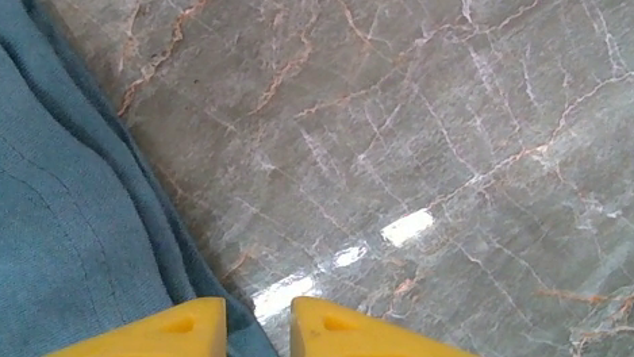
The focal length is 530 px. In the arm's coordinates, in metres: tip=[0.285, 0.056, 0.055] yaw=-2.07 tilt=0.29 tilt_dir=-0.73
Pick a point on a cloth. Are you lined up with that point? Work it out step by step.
Cloth: pixel (2, 227)
Going straight down, the gripper lands at: (248, 232)
Offset right in the picture ~ -0.060 m
Offset up in the picture ~ 0.004 m
Picture right, in the arm's axes = (cos(yaw), sin(yaw)) = (cos(-2.07), sin(-2.07)) = (-0.479, -0.878)
Picture up, in the arm's axes = (-sin(yaw), cos(yaw)) = (0.878, -0.479)
Move = offset right * picture right + offset up * picture up = -0.060 * (-0.479, -0.878) + 0.004 * (0.878, -0.479) = (0.032, 0.051) m
New position = tip + move = (0.285, 0.056) + (0.032, 0.051) = (0.317, 0.107) m
Length of the move = sqrt(0.032**2 + 0.051**2) = 0.060 m
Lined up (within 0.02 m)? 0.060 >= 0.02, so no
